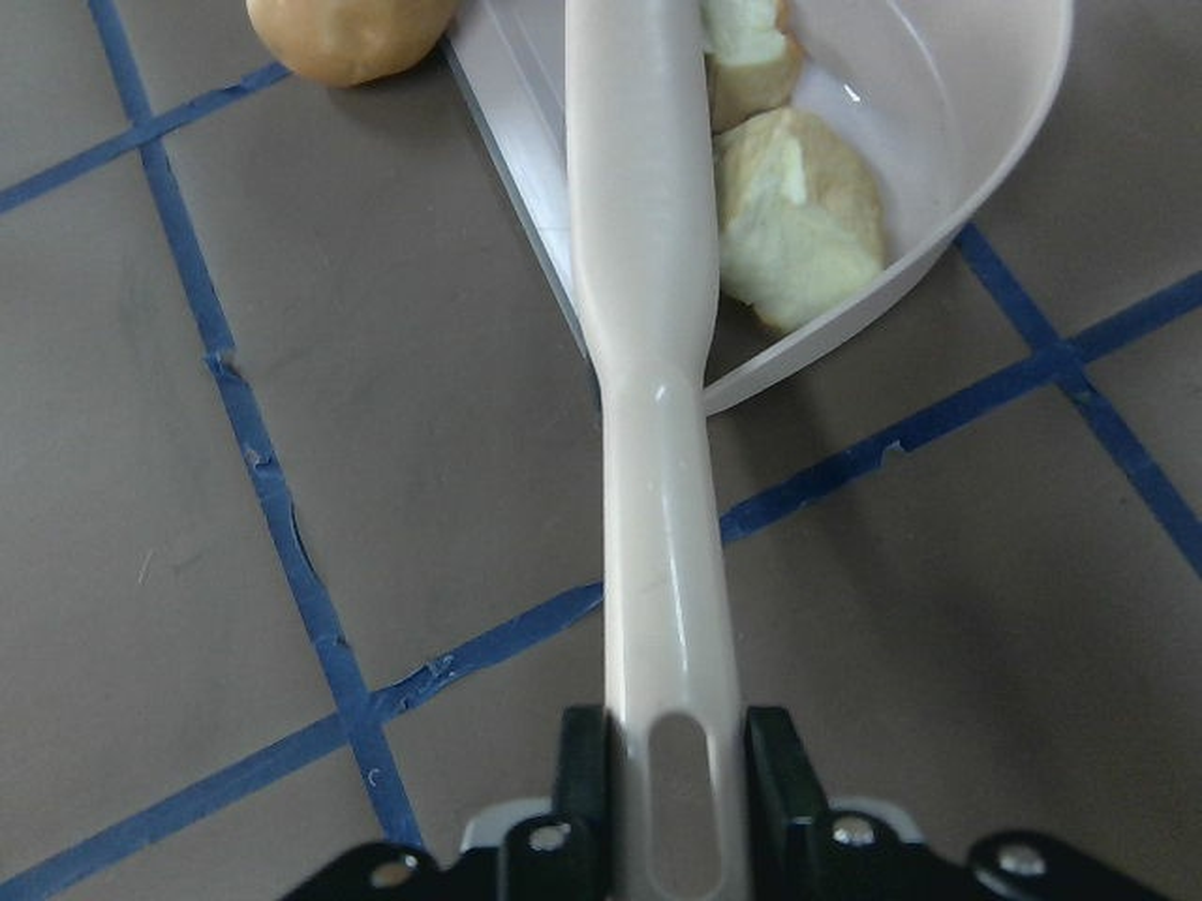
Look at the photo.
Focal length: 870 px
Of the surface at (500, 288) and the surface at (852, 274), the surface at (852, 274) is higher.
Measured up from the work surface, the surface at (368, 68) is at sixteen millimetres.
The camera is two hundred fifty-eight millimetres above the work surface.
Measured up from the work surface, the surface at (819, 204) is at thirty millimetres.
